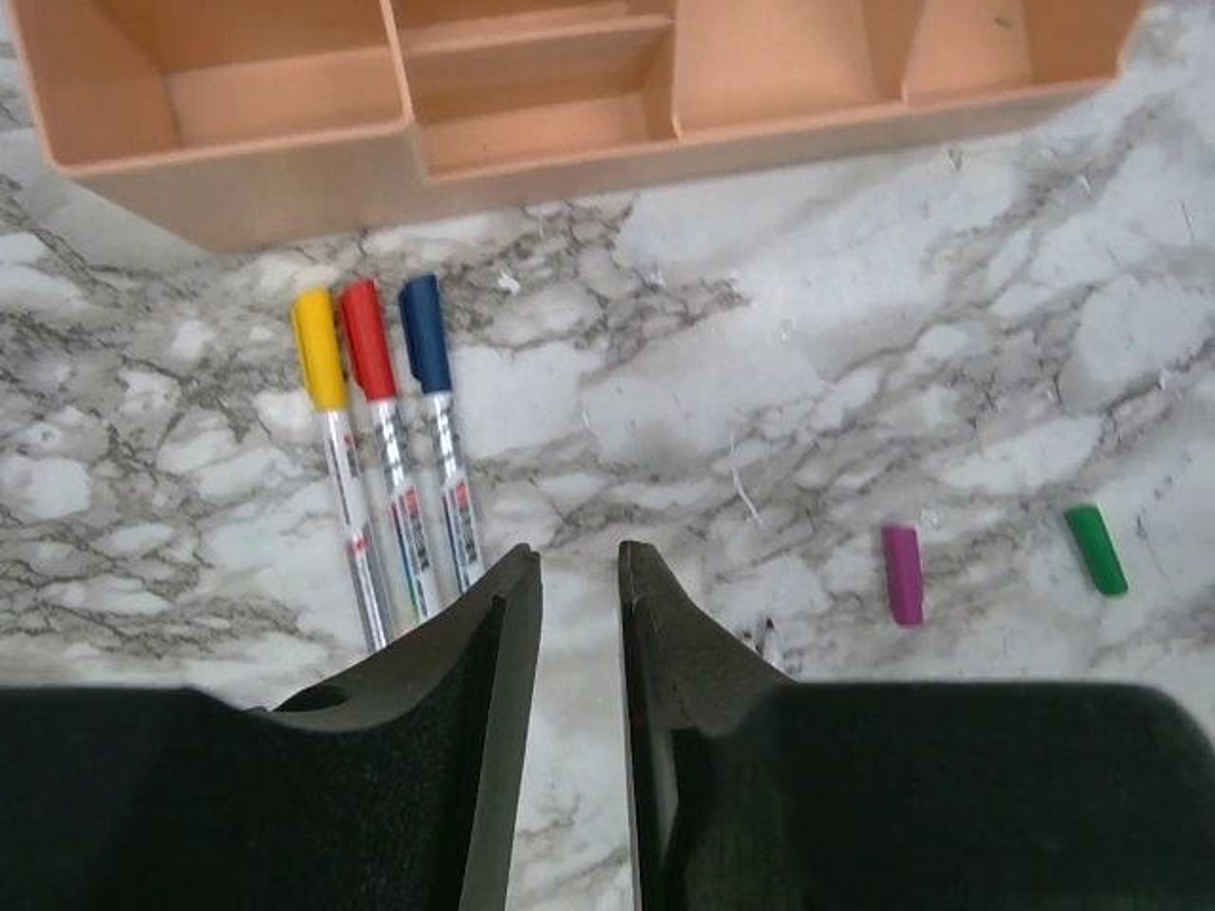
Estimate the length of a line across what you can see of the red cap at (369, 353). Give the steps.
Real size ≈ 4.0 cm
Endpoints: (353, 283), (380, 400)
Size in pixels = √((380 - 353)² + (400 - 283)²) = 120 px
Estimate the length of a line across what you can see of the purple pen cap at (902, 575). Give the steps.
Real size ≈ 4.1 cm
Endpoints: (898, 525), (908, 627)
Size in pixels = √((908 - 898)² + (627 - 525)²) = 102 px
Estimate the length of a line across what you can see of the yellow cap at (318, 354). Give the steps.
Real size ≈ 4.0 cm
Endpoints: (310, 291), (326, 410)
Size in pixels = √((326 - 310)² + (410 - 291)²) = 120 px
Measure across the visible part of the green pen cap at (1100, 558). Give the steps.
Real size ≈ 4.2 cm
Endpoints: (1078, 506), (1116, 595)
Size in pixels = √((1116 - 1078)² + (595 - 506)²) = 97 px
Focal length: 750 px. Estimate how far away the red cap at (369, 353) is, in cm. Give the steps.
Distance = focal length × real size / size in pixels = 750 × 4.0 / 120 = 25.0 cm
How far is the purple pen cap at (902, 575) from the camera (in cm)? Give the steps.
Distance = focal length × real size / size in pixels = 750 × 4.1 / 102 = 30.1 cm
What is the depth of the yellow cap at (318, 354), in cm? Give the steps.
Distance = focal length × real size / size in pixels = 750 × 4.0 / 120 = 25.0 cm
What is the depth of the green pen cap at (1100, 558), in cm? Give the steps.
Distance = focal length × real size / size in pixels = 750 × 4.2 / 97 = 32.5 cm
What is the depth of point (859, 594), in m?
0.300
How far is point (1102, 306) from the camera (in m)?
0.308
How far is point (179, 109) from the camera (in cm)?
24.4
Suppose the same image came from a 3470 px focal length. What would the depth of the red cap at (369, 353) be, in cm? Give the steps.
Distance = focal length × real size / size in pixels = 3470 × 4.0 / 120 = 115.7 cm
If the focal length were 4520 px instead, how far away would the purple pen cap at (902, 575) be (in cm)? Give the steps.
Distance = focal length × real size / size in pixels = 4520 × 4.1 / 102 = 181.7 cm
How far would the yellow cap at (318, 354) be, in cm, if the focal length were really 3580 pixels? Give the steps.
Distance = focal length × real size / size in pixels = 3580 × 4.0 / 120 = 119.3 cm
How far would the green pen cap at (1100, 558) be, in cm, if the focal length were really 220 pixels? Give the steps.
Distance = focal length × real size / size in pixels = 220 × 4.2 / 97 = 9.5 cm
